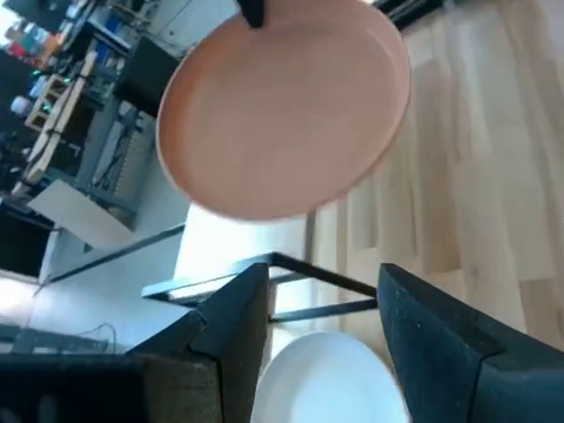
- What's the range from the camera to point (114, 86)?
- Approx. 3.71m.
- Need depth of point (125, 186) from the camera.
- Approx. 3.88m.
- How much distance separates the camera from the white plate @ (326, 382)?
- Approx. 0.41m.
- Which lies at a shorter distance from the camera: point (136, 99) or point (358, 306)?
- Point (358, 306).
